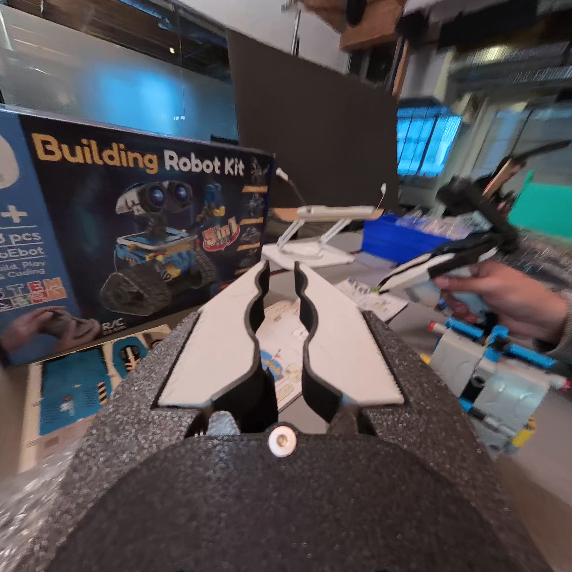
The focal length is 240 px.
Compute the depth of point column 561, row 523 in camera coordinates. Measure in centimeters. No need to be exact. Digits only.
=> 17
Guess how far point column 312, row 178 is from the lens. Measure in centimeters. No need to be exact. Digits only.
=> 49
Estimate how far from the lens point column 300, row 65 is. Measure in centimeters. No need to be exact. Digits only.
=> 46
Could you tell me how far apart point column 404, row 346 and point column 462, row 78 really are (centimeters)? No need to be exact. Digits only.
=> 699
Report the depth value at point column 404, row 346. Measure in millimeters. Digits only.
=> 79
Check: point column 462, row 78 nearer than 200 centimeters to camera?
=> No.
